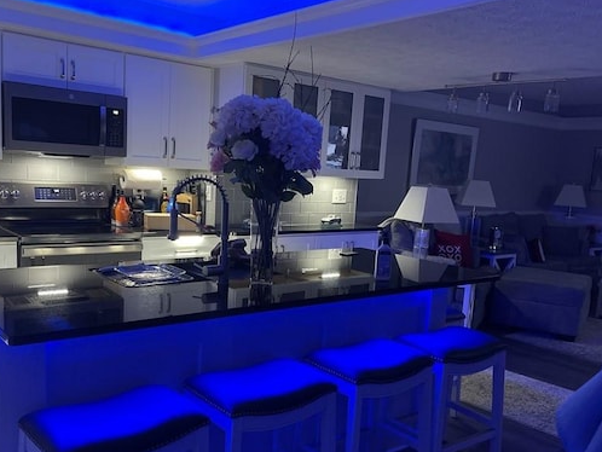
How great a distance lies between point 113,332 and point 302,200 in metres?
3.67

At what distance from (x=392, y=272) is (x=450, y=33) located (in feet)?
4.49

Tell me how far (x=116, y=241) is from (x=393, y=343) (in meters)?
2.14

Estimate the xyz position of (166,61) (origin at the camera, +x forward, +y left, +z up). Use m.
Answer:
(4.23, 1.00, 1.22)

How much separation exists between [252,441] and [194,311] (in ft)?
2.49

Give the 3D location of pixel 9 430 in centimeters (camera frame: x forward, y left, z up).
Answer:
(162, 86, -61)

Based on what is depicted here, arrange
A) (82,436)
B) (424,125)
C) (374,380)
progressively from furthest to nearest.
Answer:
(424,125), (374,380), (82,436)

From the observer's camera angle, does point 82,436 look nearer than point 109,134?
Yes

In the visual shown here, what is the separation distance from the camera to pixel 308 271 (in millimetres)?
2596

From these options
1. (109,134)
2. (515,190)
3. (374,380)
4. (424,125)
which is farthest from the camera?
(515,190)

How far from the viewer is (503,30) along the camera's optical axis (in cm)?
303

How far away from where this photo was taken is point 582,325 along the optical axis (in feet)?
17.3

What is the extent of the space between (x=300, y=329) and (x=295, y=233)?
229 cm

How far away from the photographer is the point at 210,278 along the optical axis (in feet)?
7.62

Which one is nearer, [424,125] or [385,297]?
[385,297]

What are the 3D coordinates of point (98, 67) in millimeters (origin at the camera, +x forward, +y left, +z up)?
(3898, 1395, 1093)

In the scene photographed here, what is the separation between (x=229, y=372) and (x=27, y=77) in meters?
2.68

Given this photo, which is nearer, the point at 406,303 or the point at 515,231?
the point at 406,303

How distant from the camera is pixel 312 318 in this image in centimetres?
238

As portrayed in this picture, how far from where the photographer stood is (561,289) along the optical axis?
508 centimetres

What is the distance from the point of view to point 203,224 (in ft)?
14.9

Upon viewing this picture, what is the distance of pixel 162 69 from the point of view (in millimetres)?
4224

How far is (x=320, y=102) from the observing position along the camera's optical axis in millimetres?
4857
